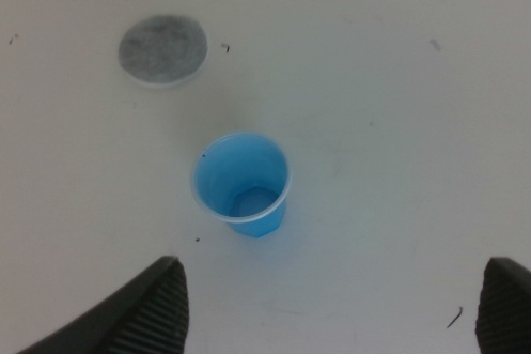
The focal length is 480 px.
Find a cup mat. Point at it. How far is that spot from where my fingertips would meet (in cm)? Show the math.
Where the fingertips would meet: at (335, 289), depth: about 11.9 cm
Cup mat: at (161, 48), depth: about 46.4 cm
Forward = object depth - fingertip depth = 46.4 - 11.9 = 34.5 cm
Right of the fingertips: about -14.7 cm
Down from the fingertips: about -13.8 cm
Distance = sqrt(forward^2 + right^2 + down^2) = sqrt(34.5^2 + (-14.7)^2 + (-13.8)^2) = 40.0 cm
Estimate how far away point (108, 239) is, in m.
0.398
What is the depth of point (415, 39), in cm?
47.7
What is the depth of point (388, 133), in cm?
43.5
